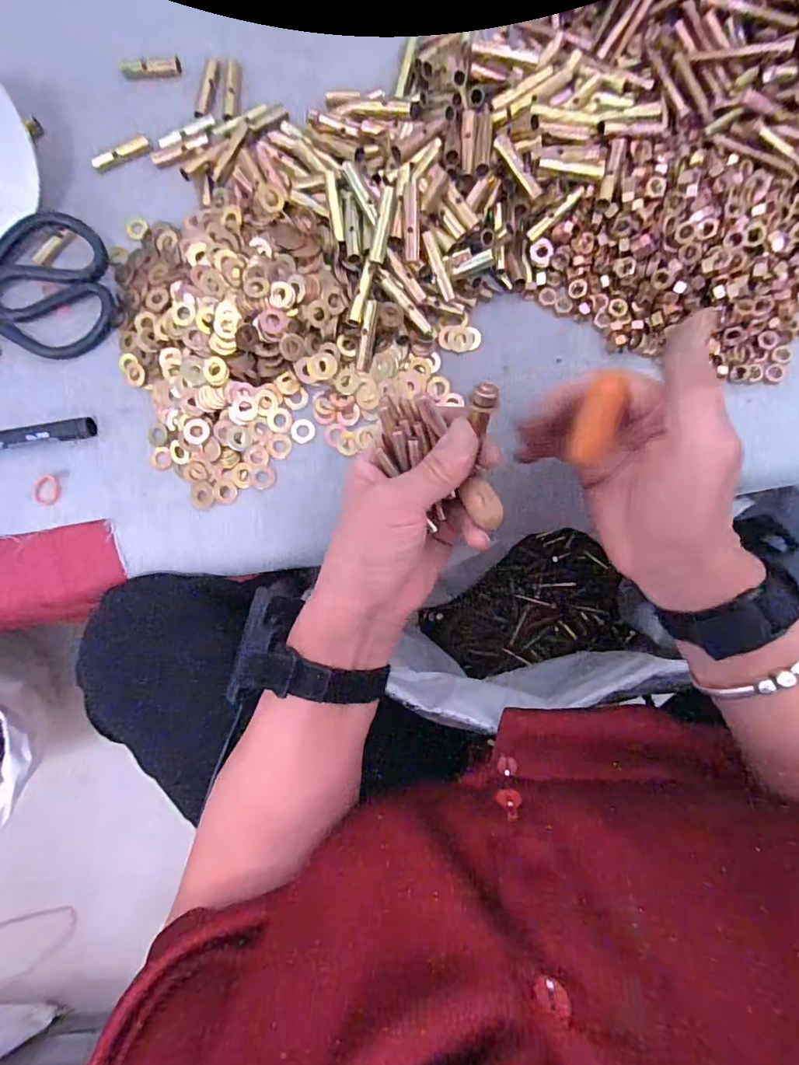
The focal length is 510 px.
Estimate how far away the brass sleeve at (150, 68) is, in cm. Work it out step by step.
Opposite edges: (120, 71), (181, 67)
Physical span: about 4.6 cm
Apparent span = sqrt((181 - 120)^2 + (71 - 67)^2) = 61 px
Depth = focal length * physical span / apparent span = 510 * 4.6 / 61 = 38.5 cm
